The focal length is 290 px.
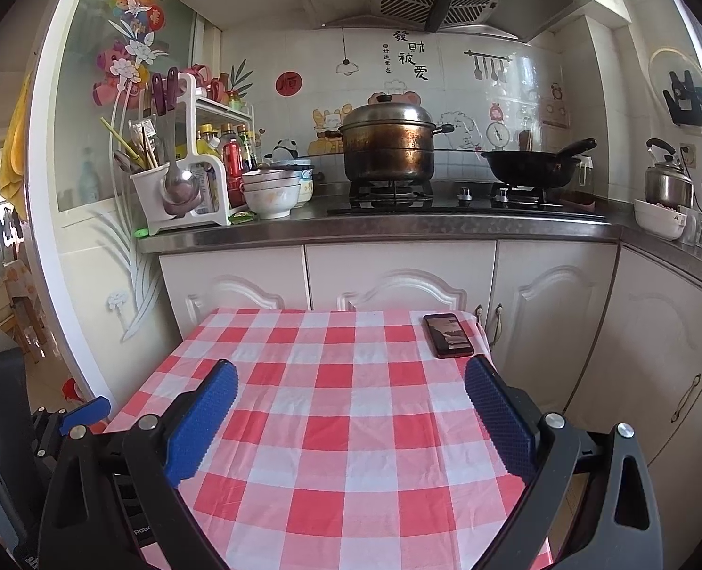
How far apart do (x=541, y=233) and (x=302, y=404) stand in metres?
0.56

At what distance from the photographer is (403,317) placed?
22.77 inches

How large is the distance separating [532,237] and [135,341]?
102.7cm

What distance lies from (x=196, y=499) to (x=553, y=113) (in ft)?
5.00

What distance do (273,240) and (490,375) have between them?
0.53m

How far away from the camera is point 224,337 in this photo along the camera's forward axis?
0.54m

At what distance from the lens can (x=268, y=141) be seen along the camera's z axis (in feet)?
3.21

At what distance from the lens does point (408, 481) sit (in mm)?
254

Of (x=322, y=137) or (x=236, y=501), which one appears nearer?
(x=236, y=501)

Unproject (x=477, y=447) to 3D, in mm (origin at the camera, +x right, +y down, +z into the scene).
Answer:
(150, 194, 281)

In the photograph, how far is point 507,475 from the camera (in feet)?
0.77

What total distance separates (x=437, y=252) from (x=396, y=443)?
15.43 inches

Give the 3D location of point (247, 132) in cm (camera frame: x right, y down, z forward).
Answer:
(-32.1, -47.1, 75.9)

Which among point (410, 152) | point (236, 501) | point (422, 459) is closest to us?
point (236, 501)

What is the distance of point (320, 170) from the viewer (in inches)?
40.04

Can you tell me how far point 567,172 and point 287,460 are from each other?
87.3 cm

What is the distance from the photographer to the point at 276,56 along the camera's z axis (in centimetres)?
83.6

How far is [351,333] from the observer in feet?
1.77

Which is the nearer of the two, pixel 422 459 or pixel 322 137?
pixel 422 459

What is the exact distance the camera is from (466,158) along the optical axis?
3.130 feet

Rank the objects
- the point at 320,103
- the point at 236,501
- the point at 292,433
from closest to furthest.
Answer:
the point at 236,501 < the point at 292,433 < the point at 320,103

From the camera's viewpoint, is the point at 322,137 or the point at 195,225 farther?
the point at 322,137

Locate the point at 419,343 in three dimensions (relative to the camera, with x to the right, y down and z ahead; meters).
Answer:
(0.120, 0.103, 0.490)
